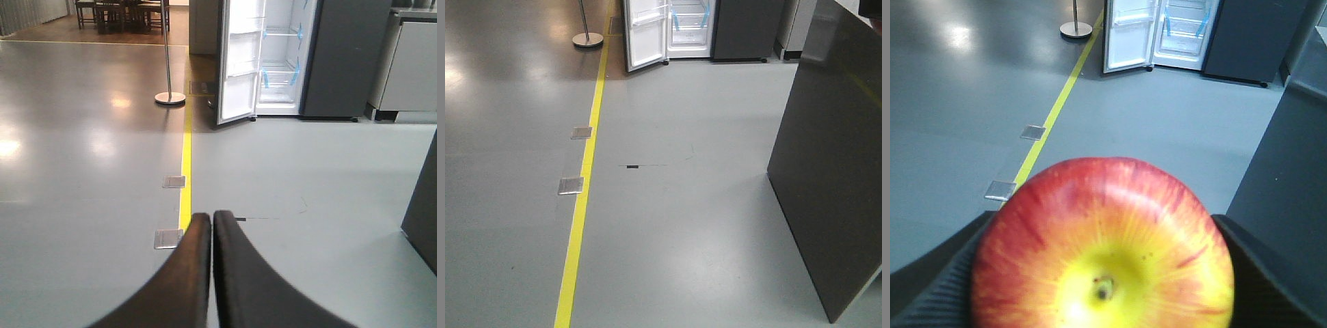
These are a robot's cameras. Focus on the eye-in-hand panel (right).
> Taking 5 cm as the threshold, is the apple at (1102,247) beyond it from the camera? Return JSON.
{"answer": true}
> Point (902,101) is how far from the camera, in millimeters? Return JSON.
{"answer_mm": 2103}
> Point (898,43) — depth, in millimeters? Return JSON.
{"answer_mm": 2629}
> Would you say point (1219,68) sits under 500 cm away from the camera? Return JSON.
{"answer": true}
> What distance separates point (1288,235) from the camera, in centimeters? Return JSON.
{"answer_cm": 89.3}
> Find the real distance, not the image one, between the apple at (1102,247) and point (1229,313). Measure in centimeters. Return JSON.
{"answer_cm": 3.6}
